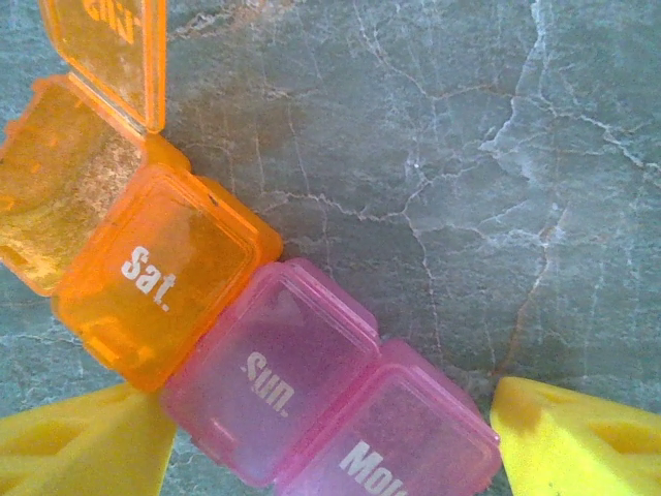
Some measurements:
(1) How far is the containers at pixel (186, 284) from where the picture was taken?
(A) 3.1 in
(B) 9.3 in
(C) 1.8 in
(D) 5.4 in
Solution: A
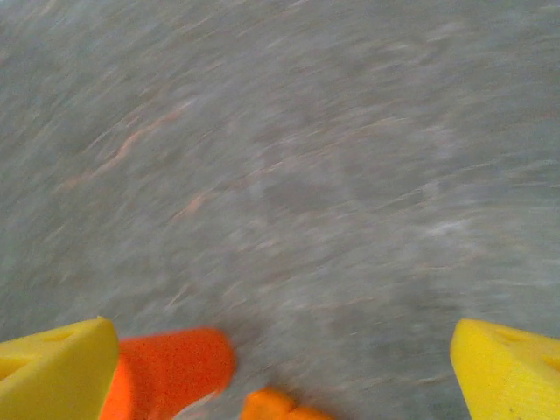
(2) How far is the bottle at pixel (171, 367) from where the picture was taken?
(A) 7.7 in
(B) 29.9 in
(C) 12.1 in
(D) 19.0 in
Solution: A
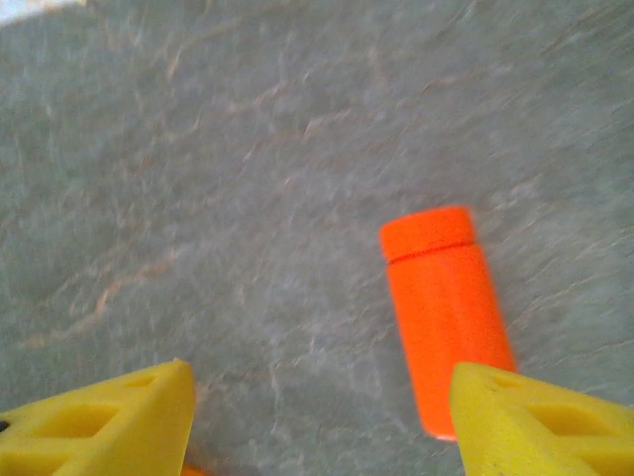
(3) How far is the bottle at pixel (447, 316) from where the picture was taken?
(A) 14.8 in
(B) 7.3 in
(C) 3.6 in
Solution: B
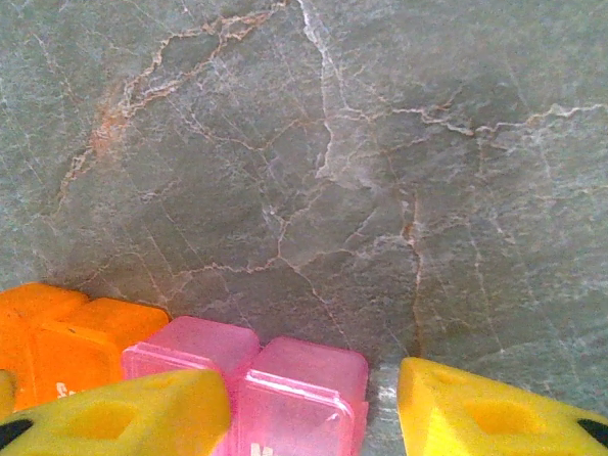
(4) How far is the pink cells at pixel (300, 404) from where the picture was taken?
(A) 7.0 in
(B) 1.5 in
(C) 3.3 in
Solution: C
